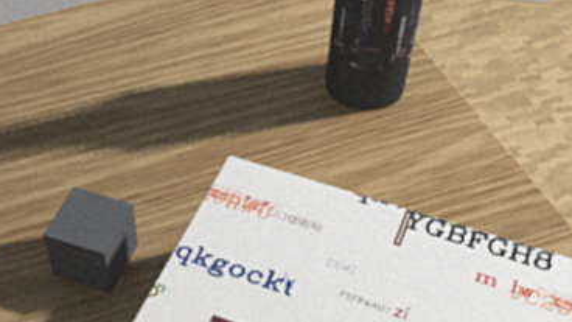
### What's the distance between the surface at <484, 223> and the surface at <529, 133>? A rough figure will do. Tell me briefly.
Best guess: 1.41 metres.

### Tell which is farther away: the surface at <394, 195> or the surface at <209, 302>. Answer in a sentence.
The surface at <394, 195> is farther.

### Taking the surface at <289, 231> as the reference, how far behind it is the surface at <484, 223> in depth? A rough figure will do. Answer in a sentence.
My estimate is 0.12 metres.

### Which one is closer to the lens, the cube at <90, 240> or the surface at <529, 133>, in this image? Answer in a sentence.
The cube at <90, 240> is closest.

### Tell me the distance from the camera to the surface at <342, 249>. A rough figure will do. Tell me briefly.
Close to 0.50 metres.

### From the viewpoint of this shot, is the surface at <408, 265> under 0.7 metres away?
Yes.

